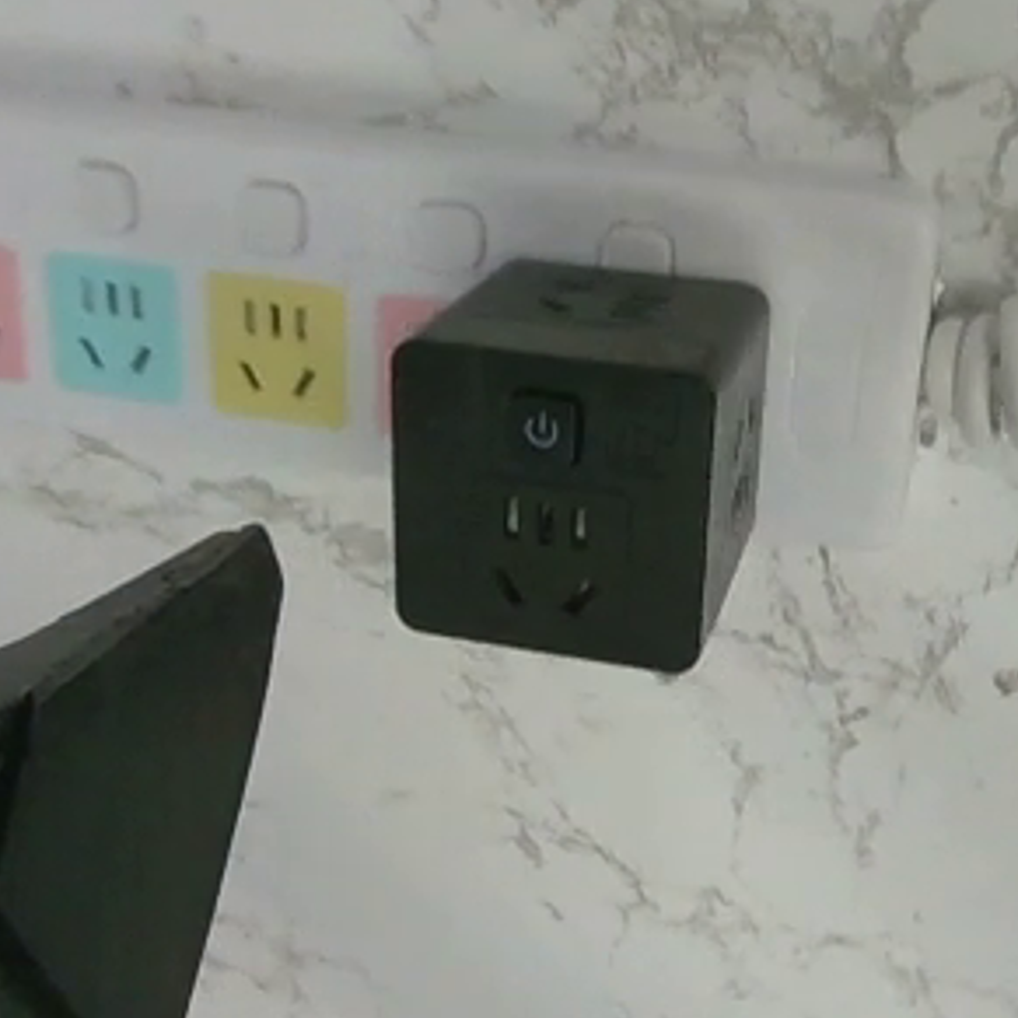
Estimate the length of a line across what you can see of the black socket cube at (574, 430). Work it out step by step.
Real span ≈ 7.8 cm
Endpoints: (552, 653), (591, 266)
Span in pixels = √((591 - 552)² + (653 - 266)²) = 389 px
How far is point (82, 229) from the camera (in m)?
0.32
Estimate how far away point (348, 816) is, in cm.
38.9
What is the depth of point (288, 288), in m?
0.31
